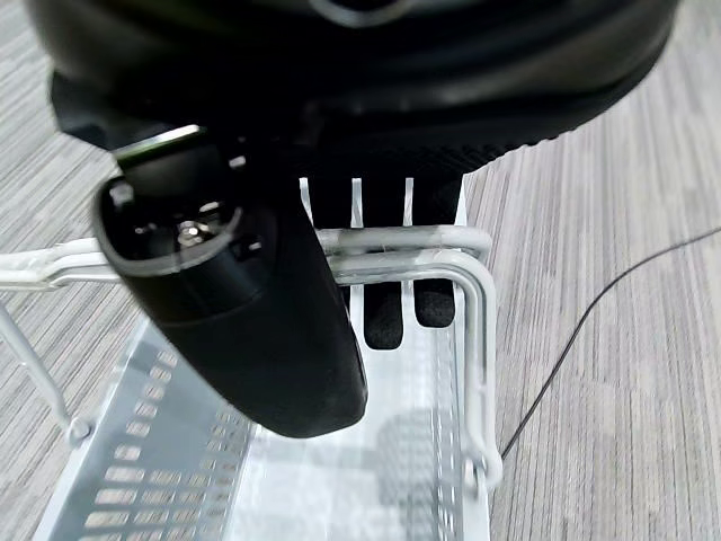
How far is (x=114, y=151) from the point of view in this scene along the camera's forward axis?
0.184ft

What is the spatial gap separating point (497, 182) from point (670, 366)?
561mm

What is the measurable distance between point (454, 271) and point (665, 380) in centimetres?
77.5

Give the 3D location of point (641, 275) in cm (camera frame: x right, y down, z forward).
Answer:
(62.4, -1.2, 74.3)

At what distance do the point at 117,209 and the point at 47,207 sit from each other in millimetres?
1265

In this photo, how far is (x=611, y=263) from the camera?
2.504ft

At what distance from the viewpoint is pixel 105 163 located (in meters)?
1.075

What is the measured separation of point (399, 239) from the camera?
0.093 meters

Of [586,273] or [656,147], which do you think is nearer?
[586,273]

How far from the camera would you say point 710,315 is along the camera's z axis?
685 mm

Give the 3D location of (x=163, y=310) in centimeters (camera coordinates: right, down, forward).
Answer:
(-3.5, 0.5, 6.1)

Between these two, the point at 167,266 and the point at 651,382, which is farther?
the point at 651,382

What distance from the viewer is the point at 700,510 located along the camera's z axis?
50.1 centimetres

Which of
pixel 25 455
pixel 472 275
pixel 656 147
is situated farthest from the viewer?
pixel 656 147

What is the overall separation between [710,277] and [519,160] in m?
0.513

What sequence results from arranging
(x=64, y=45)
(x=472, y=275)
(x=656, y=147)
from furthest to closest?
(x=656, y=147), (x=472, y=275), (x=64, y=45)

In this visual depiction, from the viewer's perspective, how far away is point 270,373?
0.074 meters

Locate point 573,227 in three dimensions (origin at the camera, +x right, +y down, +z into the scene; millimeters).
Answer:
(524, -131, 824)

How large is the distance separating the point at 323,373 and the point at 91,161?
1381mm

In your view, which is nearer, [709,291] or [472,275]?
[472,275]

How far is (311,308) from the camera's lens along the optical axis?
0.071m

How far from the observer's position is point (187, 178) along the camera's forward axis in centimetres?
5.8

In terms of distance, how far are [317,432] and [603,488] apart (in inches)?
25.77
